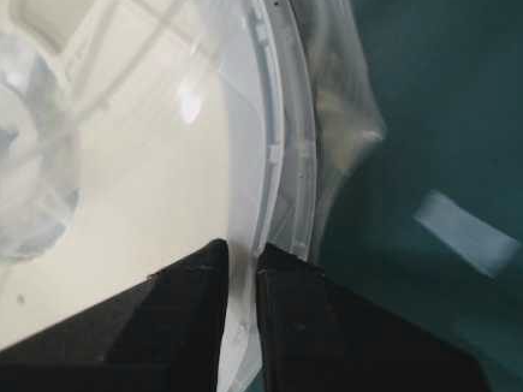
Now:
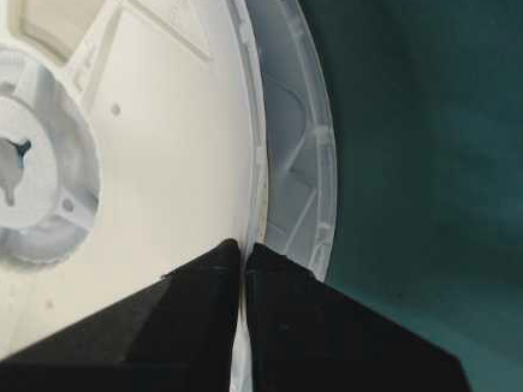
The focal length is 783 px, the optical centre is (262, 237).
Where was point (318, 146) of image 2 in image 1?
moved
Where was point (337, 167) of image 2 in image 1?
moved
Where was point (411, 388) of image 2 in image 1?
on the gripper
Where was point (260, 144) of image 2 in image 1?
moved
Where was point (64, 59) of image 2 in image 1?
moved
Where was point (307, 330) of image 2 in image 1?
on the gripper
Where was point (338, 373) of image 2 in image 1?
on the gripper
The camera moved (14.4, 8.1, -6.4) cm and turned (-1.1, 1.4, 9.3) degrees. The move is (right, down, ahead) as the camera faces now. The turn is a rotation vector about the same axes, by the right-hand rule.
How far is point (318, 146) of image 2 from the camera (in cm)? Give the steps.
Same point in image 1: it moved, so can't triangulate
Estimated depth ≈ 15.5 cm
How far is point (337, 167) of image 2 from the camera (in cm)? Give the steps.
Same point in image 1: it moved, so can't triangulate
Estimated depth ≈ 16.1 cm
